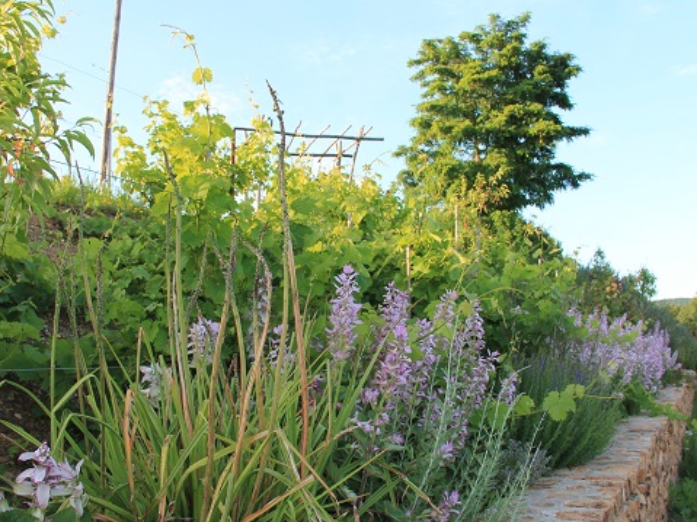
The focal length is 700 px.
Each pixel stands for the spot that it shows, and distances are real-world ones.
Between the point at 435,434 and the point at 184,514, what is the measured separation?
2.43ft

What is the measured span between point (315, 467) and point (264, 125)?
2.09m

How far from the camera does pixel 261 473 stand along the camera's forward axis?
1540 mm

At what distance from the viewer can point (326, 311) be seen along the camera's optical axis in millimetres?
2944

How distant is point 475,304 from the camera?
2.67 meters

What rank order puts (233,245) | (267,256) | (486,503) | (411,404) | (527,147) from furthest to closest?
(527,147), (267,256), (486,503), (411,404), (233,245)

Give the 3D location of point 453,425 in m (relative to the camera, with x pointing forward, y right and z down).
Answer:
(2.35, 0.35, 0.55)

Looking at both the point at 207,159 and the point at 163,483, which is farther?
the point at 207,159

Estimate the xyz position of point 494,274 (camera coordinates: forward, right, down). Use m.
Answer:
(4.58, 0.95, 0.09)

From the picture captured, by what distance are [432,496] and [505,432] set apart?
91cm

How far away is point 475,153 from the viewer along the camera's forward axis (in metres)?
29.2

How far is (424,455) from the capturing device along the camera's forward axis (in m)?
2.09

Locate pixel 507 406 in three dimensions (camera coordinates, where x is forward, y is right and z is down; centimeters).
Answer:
(252, 57, 53)

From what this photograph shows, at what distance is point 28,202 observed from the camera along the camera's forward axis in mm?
2206

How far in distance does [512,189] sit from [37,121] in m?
26.7

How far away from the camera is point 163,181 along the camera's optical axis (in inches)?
117

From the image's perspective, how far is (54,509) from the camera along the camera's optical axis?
1650 mm

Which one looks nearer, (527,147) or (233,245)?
(233,245)

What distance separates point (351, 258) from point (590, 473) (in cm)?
163

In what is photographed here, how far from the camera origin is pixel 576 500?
282cm

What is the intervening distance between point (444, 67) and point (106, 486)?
30.8 meters

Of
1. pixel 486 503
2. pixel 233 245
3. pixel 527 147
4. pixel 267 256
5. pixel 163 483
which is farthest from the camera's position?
pixel 527 147

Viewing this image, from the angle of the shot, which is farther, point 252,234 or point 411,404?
point 252,234
